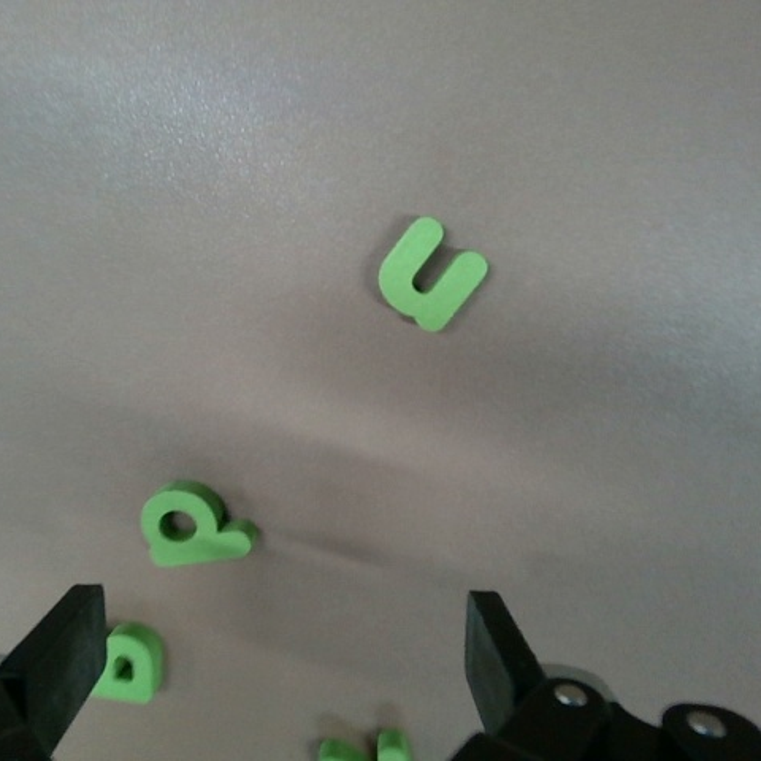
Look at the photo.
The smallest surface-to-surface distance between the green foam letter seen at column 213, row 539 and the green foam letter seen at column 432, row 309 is 7.7 cm.
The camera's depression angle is 77°.
